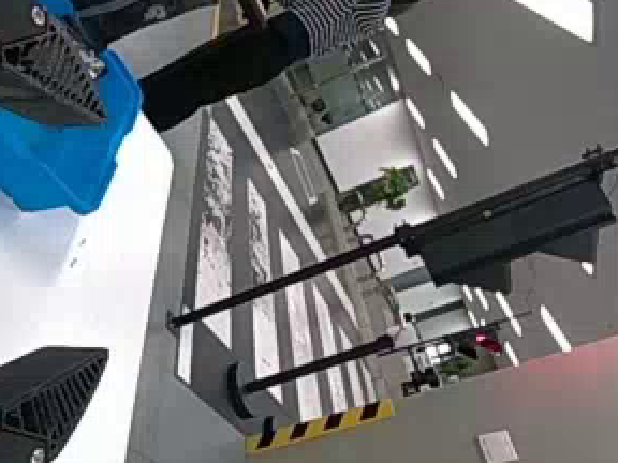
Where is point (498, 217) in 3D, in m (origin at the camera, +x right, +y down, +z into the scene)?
(0.762, -0.056, 1.953)

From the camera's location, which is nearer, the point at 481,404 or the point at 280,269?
the point at 481,404

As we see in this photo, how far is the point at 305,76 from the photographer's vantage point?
675.9 cm

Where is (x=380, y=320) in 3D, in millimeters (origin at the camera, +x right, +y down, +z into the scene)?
(1126, 1423, 7554)

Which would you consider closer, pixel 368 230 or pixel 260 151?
pixel 260 151

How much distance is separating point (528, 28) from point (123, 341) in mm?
4141

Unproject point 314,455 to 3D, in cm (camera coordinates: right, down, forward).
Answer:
(2.2, 108.7, 225.2)

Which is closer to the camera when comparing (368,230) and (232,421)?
(232,421)

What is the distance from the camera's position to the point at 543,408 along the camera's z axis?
2038 mm

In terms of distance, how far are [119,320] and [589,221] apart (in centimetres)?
185.1

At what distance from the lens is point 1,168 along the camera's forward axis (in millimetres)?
416

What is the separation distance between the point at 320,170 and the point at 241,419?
16.186ft

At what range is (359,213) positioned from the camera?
22.809 feet

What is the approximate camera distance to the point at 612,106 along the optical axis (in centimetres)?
321.5

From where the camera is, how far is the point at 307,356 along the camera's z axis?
13.720 feet

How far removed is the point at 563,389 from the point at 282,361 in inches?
75.53

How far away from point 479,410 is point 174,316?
1.47m

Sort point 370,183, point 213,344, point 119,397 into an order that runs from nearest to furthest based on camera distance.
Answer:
point 119,397 < point 213,344 < point 370,183

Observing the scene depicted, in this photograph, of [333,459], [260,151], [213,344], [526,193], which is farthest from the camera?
[260,151]

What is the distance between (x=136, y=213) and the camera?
684 millimetres

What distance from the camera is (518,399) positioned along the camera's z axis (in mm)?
2098

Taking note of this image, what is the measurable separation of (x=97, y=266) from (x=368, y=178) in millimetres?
6493

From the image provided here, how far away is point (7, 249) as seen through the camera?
42.4 centimetres
